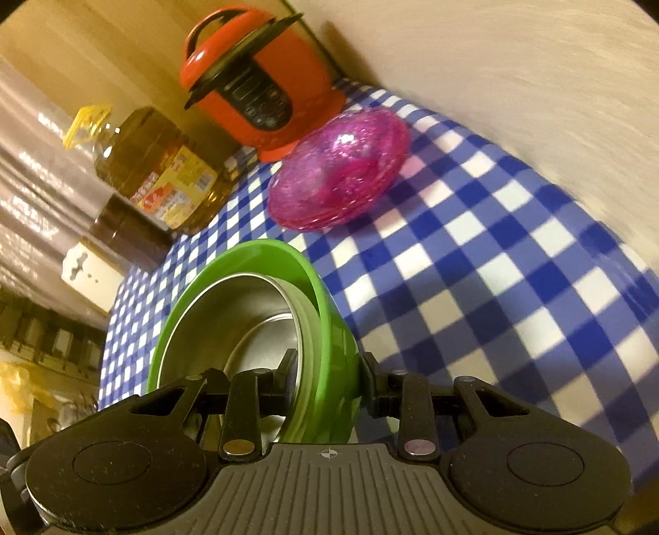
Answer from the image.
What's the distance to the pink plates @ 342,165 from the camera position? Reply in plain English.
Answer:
The pink plates @ 342,165 sits about 37.6 centimetres away.
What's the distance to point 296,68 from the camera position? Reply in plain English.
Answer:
Point 296,68 sits about 38.7 centimetres away.
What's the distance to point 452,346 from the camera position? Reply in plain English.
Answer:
Point 452,346 sits about 20.7 centimetres away.
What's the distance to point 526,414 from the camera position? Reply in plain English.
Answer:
Point 526,414 sits about 6.5 centimetres away.
